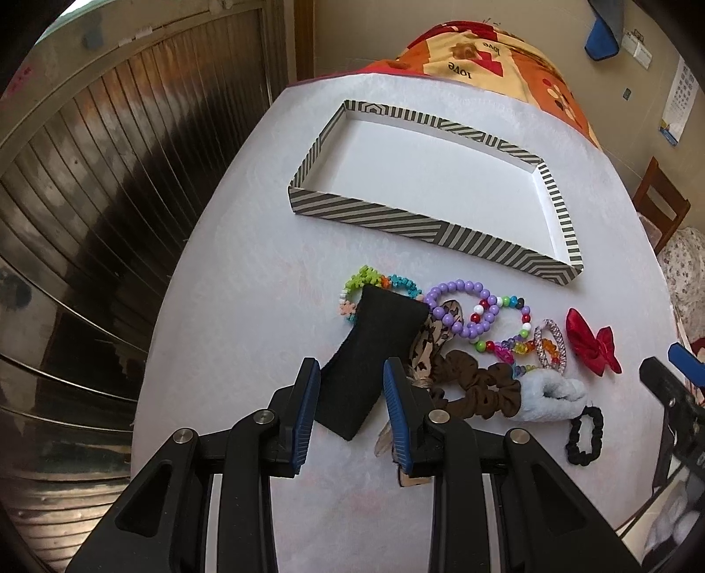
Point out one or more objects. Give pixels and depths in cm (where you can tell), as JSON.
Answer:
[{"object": "black felt band", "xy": [375, 353]}, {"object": "striped cardboard tray", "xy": [375, 218], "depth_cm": 24.4}]

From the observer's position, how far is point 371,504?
15.5 centimetres

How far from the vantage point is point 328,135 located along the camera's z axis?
0.301 metres

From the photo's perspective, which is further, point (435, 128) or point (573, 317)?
point (435, 128)

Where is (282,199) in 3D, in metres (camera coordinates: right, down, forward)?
(-0.075, -0.102, 0.270)

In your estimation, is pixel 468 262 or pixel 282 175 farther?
pixel 282 175

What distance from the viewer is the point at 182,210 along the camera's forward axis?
35.3 centimetres

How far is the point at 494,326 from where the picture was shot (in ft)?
0.728

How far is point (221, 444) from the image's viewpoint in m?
0.068

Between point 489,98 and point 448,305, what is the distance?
1.448 feet

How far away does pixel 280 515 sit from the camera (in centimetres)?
14.6

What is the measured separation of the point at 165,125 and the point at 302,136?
0.664 feet

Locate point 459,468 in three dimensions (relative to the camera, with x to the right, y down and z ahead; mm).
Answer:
(27, 43, 54)

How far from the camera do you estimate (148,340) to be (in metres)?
0.313

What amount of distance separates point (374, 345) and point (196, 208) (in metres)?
0.398

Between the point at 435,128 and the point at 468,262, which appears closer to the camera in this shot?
the point at 468,262

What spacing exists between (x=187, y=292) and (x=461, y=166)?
14.32 inches

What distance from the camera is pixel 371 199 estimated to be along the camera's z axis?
278mm
